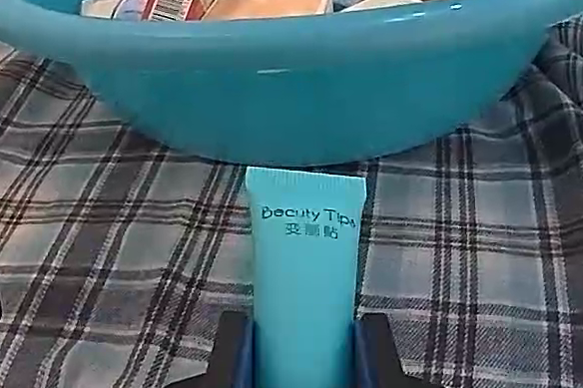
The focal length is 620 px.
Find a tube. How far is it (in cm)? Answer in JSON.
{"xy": [303, 305], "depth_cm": 11.8}
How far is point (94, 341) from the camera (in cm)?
21.4
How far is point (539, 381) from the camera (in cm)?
18.6
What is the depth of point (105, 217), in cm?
26.6
